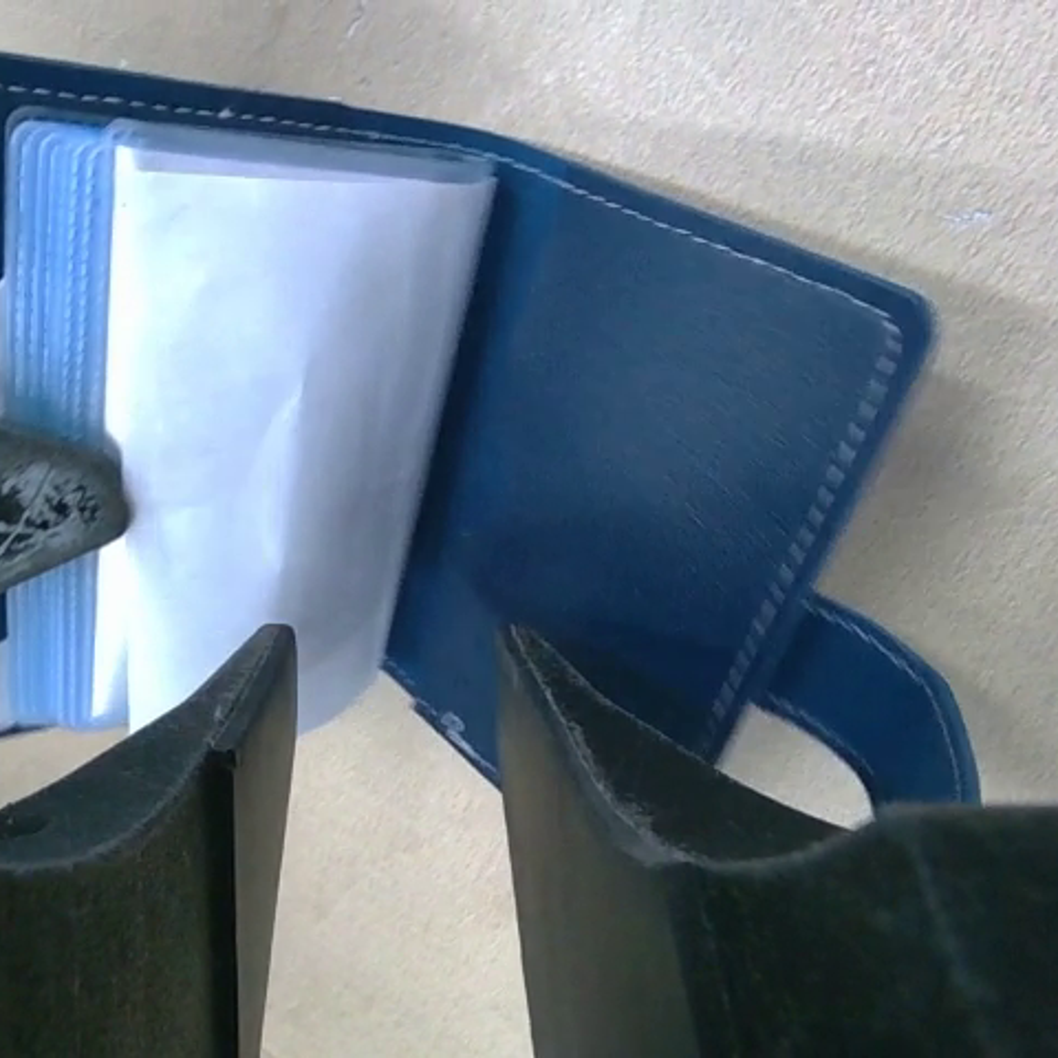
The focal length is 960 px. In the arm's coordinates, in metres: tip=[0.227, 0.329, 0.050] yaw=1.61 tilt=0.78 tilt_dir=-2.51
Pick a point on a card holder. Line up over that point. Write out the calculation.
Card holder: pixel (686, 362)
Spot straight below the gripper: (464, 595)
Offset right in the image ≈ 0.038 m
Offset up in the image ≈ 0.043 m
Image right, in the arm's axes = (cos(yaw), sin(yaw)) = (cos(1.61), sin(1.61)) = (-0.039, 0.999)
Image up, in the arm's axes = (-sin(yaw), cos(yaw)) = (-0.999, -0.039)
Move = offset right · image right + offset up · image up = 0.038 · (-0.039, 0.999) + 0.043 · (-0.999, -0.039) = (-0.044, 0.036) m
Goal = tip + move = (0.227, 0.329) + (-0.044, 0.036) = (0.183, 0.365) m
Length of the move = √((-0.044)² + 0.036²) = 0.057 m
Lined up before the move (within 0.02 m)? 0.057 ≥ 0.02, so no
